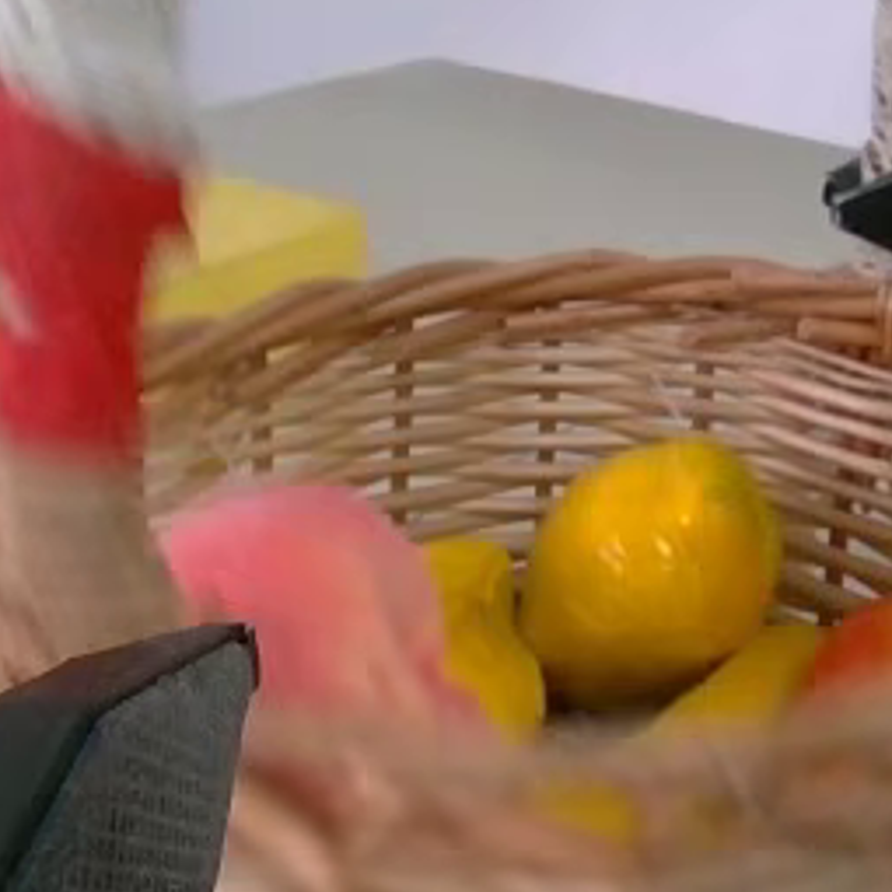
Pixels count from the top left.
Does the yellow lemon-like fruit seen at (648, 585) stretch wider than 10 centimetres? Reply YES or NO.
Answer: NO
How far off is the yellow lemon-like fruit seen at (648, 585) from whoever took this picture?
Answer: It's about 0.271 metres away.
